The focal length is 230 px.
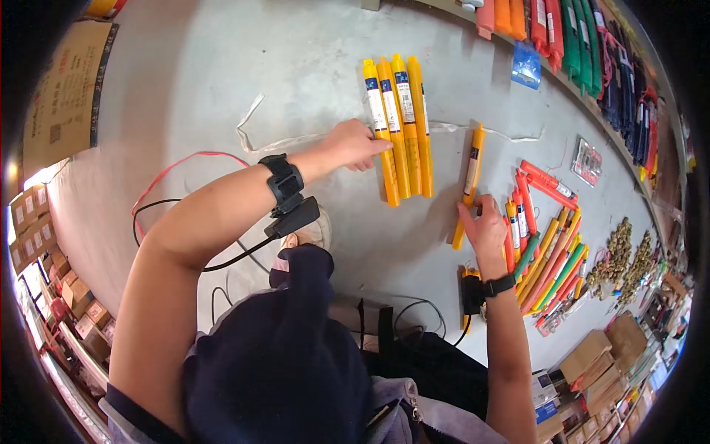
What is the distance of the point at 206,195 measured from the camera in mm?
163

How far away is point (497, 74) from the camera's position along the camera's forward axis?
0.291m

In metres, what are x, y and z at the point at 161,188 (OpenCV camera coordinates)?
(-0.457, -0.082, 0.374)

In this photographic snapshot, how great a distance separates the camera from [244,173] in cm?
19.1

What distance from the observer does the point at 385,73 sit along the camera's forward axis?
0.294m

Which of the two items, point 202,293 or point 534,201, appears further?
point 202,293

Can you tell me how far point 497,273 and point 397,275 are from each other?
21.3 cm

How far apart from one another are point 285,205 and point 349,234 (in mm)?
196

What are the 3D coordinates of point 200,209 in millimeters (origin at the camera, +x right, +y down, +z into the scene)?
(-133, -12, 159)

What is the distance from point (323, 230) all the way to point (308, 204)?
0.403 ft

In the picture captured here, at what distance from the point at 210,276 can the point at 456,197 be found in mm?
601

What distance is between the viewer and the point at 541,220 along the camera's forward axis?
410 millimetres

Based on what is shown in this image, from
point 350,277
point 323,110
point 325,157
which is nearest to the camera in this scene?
point 325,157

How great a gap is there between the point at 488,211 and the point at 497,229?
0.033 m

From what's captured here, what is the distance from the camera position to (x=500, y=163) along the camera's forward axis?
1.196ft

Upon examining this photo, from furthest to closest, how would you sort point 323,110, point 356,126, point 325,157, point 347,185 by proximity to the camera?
point 347,185, point 323,110, point 356,126, point 325,157

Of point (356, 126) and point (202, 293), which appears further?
point (202, 293)

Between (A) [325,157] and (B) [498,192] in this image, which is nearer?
(A) [325,157]

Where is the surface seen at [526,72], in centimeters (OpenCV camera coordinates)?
(22.9, -20.6, 19.2)

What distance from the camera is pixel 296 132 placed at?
349 mm

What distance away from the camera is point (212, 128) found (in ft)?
1.112

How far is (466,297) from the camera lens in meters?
0.353

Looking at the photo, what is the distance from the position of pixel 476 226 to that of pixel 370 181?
196mm
